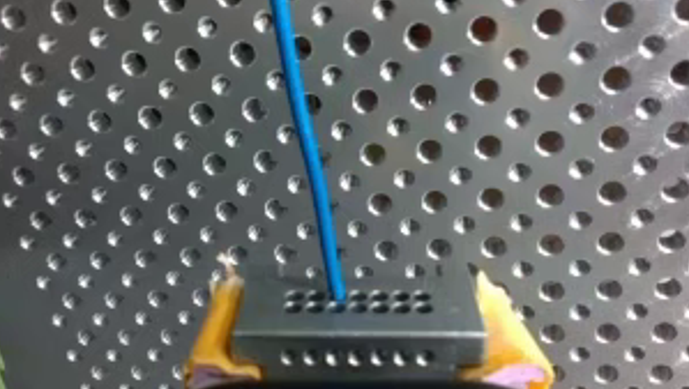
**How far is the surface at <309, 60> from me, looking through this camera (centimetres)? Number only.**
23.5

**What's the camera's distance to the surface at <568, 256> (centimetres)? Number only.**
25.3

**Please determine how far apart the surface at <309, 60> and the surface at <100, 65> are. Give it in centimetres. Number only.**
7.6

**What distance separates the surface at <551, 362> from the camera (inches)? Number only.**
10.9

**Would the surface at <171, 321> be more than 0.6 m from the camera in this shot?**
No.

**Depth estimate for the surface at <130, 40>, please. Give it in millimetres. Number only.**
243

